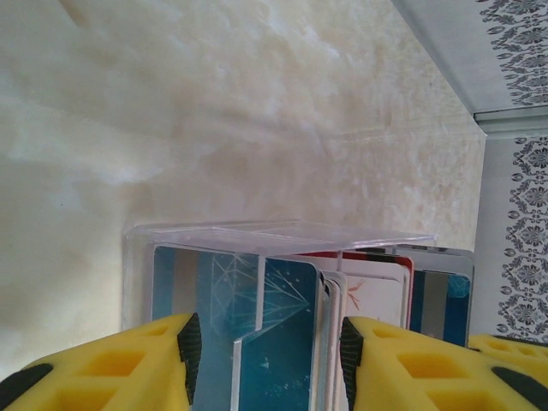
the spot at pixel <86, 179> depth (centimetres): 10.2
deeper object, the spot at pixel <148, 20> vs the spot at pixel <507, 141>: spot at pixel <507, 141>
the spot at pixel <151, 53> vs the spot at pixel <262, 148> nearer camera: spot at pixel <151, 53>
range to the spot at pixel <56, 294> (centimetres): 9.8
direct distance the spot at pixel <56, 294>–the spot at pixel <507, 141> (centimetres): 64.9
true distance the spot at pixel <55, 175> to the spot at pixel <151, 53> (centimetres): 5.2
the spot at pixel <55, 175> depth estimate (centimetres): 9.5
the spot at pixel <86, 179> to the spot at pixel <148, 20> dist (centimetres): 5.7
